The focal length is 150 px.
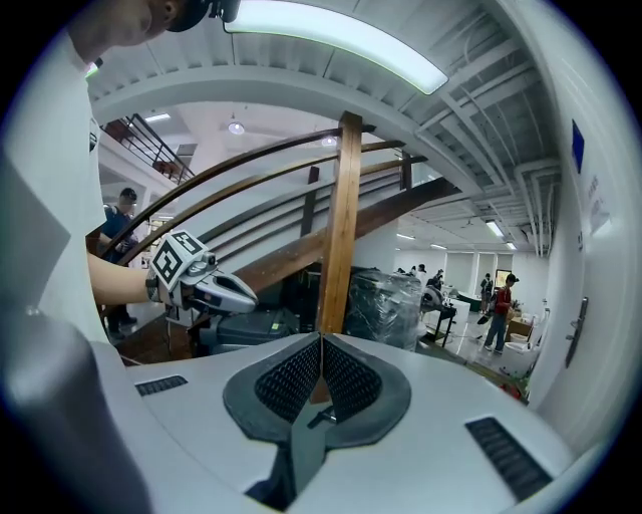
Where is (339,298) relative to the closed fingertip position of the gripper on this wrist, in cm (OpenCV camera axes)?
(11.3, 20.1, 84.0)

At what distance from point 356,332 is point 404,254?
4.321m

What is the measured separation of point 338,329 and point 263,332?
481 millimetres

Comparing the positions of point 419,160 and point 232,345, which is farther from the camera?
point 419,160

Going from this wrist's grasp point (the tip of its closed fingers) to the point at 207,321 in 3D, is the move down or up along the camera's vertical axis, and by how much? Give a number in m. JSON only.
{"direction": "down", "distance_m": 0.360}

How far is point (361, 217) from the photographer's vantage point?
113.1 centimetres

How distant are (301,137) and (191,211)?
0.853 m

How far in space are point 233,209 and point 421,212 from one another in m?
3.912

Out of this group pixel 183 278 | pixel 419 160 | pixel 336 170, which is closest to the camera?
pixel 183 278

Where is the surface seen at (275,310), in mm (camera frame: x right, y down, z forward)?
(-373, 405, 1124)

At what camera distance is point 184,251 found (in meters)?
0.193

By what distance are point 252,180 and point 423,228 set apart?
16.117 ft

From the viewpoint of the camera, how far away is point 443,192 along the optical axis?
145.6cm

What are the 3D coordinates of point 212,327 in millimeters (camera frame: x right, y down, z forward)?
(-673, 418, 754)

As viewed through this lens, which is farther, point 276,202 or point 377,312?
point 377,312

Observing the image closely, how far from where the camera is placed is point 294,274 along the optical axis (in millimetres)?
1478

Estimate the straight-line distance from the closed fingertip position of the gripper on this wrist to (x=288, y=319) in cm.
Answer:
105.6

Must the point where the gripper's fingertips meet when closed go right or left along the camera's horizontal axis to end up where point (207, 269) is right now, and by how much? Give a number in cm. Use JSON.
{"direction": "left", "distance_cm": 20.4}

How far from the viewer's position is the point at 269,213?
2.167 metres

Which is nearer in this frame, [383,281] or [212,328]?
[212,328]

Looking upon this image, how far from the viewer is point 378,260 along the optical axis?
2701 millimetres

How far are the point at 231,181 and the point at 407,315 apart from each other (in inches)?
112.11

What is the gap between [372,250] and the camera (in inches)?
104.08

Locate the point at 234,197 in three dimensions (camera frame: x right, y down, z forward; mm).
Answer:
(-1318, -918, 1973)

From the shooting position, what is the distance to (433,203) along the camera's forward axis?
223.9 centimetres

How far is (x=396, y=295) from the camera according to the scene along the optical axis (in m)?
1.228

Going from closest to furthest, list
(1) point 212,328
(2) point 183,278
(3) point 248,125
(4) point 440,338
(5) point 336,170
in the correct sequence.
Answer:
(2) point 183,278, (1) point 212,328, (5) point 336,170, (3) point 248,125, (4) point 440,338
